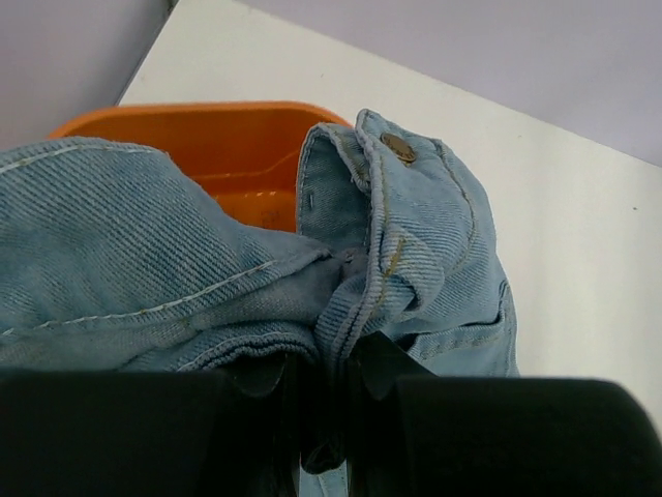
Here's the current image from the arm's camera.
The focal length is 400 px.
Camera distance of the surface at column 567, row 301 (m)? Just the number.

0.552

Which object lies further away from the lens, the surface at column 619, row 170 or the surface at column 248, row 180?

surface at column 619, row 170

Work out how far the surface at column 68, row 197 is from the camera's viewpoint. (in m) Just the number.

0.080

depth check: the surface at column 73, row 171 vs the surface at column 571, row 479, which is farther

surface at column 73, row 171

